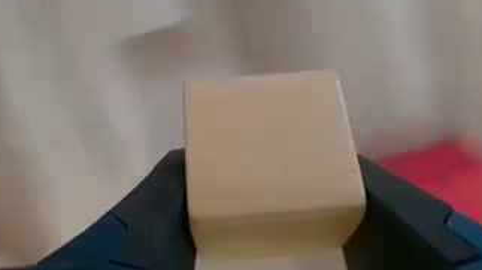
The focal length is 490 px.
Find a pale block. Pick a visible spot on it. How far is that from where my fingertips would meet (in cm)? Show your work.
Where the fingertips would meet: pixel (273, 171), depth ≈ 10.9 cm
Pale block: pixel (273, 178), depth ≈ 8.6 cm
Forward = object depth - fingertip depth = 8.6 - 10.9 = -2.3 cm
Right of the fingertips ≈ -0.2 cm
Down from the fingertips ≈ -0.3 cm
Total distance = √(forward² + right² + down²) = √((-2.3)² + (-0.2)² + (-0.3)²) = 2.3 cm
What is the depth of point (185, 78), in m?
0.222
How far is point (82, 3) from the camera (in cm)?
21.1
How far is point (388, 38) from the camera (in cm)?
22.2
